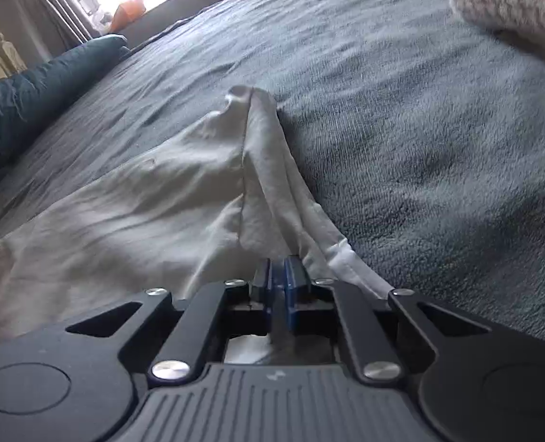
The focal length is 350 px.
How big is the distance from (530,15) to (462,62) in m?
0.068

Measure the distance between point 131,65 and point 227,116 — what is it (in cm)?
103.2

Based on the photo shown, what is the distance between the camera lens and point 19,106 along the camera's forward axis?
90.4 centimetres

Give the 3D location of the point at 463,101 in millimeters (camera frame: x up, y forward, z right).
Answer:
(69, 184, 114)

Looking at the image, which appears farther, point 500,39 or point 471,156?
point 500,39

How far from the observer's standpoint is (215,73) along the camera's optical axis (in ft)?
1.555

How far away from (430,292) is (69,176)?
1.717 ft

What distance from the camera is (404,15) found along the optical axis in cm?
32.9

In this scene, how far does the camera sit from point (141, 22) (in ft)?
6.293

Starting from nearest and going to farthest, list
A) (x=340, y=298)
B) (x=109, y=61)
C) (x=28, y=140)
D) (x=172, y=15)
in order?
(x=340, y=298) < (x=28, y=140) < (x=109, y=61) < (x=172, y=15)

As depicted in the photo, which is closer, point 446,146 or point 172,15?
point 446,146

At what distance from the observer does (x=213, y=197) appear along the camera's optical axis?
21.0 cm

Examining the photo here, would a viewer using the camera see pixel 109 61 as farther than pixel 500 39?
Yes

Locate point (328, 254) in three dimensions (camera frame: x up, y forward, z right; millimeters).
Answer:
(-13, 137, 22)

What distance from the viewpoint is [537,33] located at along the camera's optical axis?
158 millimetres

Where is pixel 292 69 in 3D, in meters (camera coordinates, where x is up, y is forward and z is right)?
(0.155, 0.345, 0.021)

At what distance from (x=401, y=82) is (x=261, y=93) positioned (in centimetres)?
10.2

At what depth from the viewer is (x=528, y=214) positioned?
117 millimetres

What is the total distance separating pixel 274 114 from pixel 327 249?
0.424ft

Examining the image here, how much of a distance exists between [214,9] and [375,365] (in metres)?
1.333

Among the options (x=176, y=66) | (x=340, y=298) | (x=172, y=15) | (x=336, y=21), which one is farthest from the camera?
(x=172, y=15)

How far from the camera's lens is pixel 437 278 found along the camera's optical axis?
124 mm

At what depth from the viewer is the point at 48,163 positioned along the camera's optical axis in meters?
0.641
